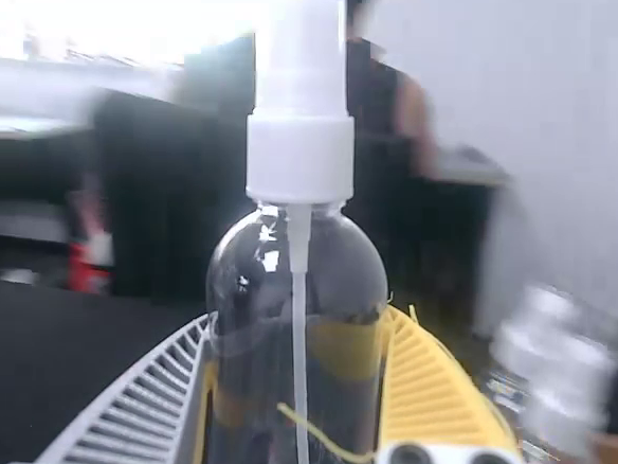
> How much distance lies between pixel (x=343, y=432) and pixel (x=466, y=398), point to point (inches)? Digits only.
1.1
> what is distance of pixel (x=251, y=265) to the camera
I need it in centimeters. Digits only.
10.4
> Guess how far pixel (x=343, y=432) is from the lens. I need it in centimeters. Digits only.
10.5
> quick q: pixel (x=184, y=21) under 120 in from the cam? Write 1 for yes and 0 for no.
1
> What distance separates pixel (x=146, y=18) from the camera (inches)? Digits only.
87.0
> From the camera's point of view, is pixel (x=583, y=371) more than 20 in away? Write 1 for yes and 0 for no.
0
